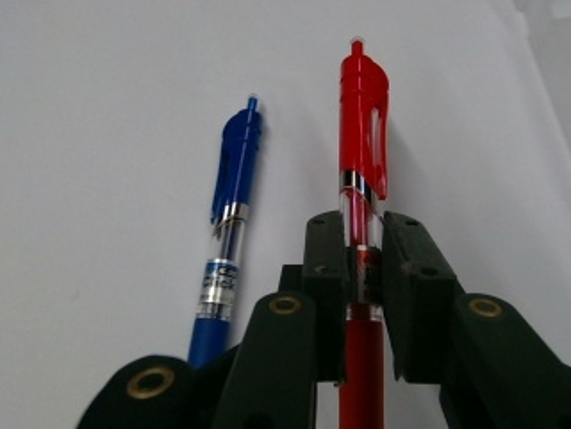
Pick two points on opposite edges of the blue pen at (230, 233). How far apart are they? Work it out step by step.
Physical span ≈ 1.0 cm
Endpoints: (213, 230), (241, 235)
Apparent span = sqrt((241 - 213)^2 + (235 - 230)^2) = 28 px
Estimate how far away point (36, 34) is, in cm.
20.3
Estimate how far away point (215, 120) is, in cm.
17.4
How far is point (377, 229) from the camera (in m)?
0.098
